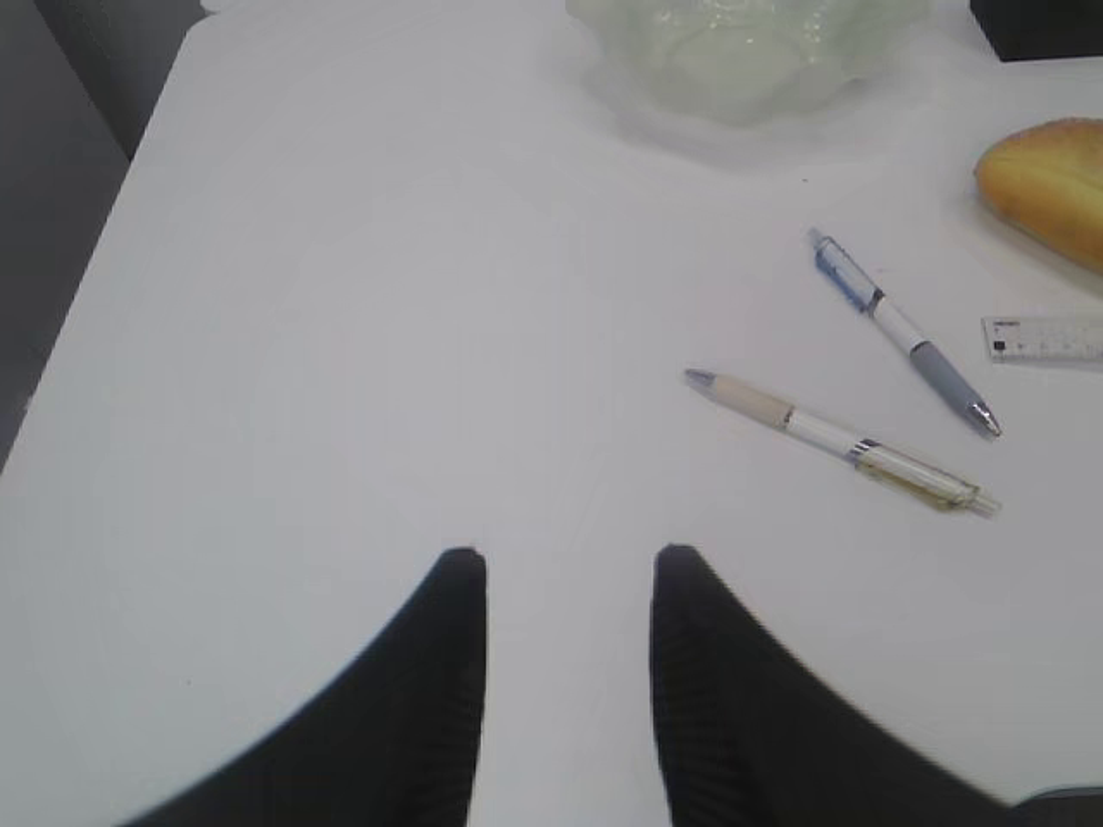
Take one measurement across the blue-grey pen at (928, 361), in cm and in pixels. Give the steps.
True size ~ 14.8 cm
Edges: (809, 235), (997, 434)
Apparent size = sqrt((997 - 809)**2 + (434 - 235)**2) = 274 px
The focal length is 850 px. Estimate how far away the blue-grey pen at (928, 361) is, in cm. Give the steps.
Depth = focal length * true size / apparent size = 850 * 14.8 / 274 = 45.9 cm
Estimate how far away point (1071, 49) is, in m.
0.552
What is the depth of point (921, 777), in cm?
6.7
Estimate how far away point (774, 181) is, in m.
0.504
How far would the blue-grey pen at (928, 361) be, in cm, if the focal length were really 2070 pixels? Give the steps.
Depth = focal length * true size / apparent size = 2070 * 14.8 / 274 = 111.8 cm
